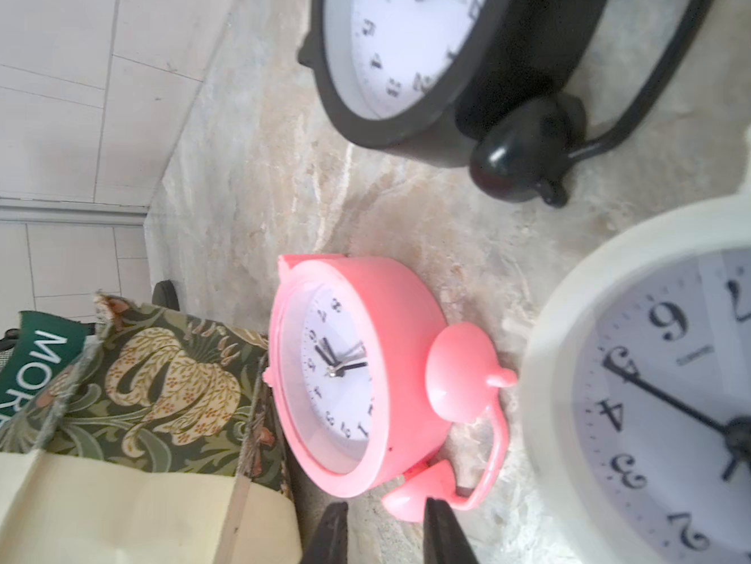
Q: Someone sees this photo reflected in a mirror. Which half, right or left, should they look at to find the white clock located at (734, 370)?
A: left
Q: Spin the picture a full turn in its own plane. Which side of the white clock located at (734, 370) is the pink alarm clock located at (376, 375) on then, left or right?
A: left
